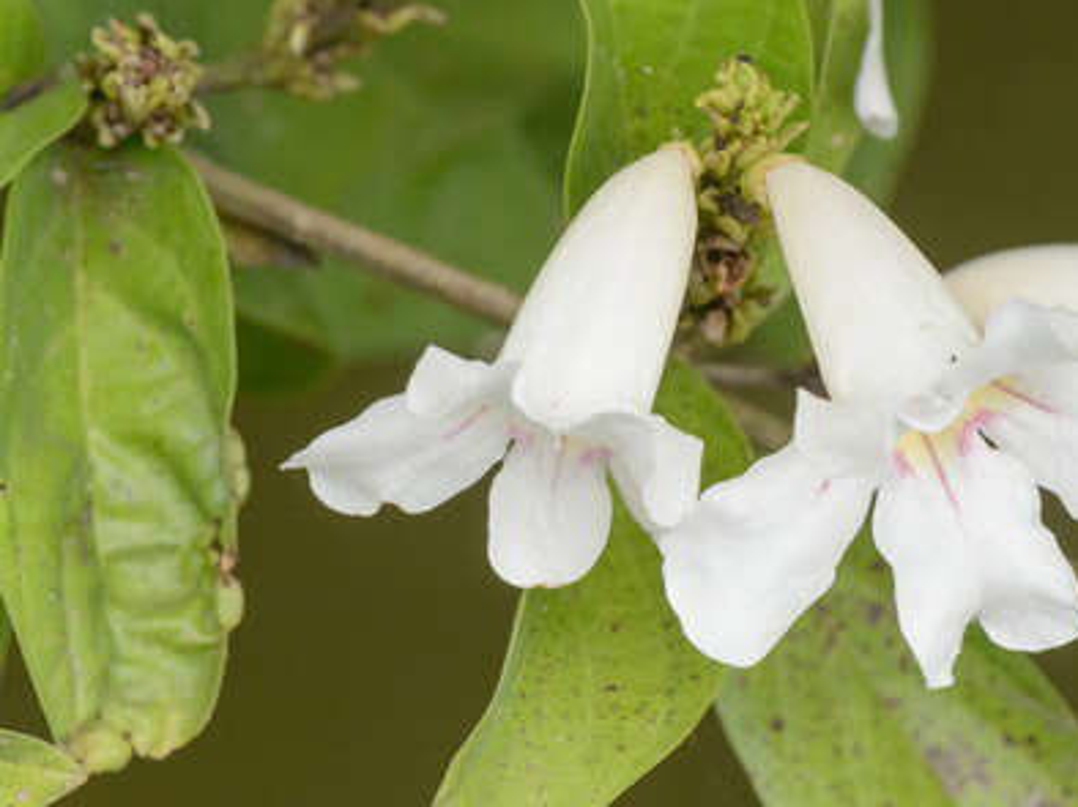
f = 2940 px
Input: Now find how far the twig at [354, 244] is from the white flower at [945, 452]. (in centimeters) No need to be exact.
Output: 8 cm
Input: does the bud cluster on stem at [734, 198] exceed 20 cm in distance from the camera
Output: Yes
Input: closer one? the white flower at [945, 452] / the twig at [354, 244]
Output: The white flower
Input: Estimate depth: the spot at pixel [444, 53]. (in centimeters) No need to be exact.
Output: 42 cm
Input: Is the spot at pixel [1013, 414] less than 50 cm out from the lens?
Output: Yes
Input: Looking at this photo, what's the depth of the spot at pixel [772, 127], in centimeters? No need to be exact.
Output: 28 cm
